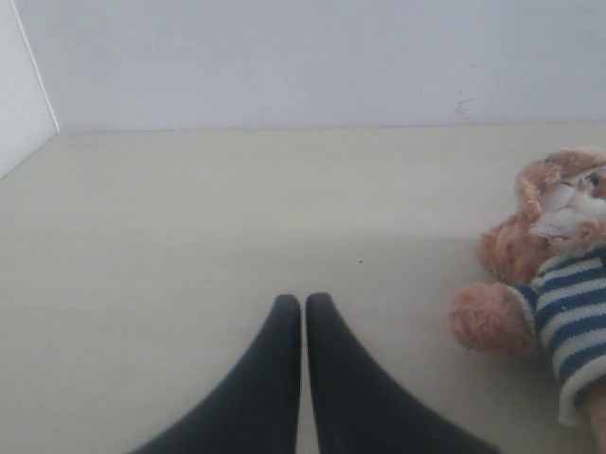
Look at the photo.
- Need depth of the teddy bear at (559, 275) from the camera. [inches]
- Approximately 11.8 in
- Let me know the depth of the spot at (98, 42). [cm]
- Approximately 61.7 cm
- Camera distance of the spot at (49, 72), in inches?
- Approximately 25.4 in
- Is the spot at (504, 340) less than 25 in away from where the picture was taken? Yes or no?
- Yes
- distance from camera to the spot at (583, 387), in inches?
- Approximately 9.8 in
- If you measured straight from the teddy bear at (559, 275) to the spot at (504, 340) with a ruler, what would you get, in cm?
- Approximately 5.6 cm
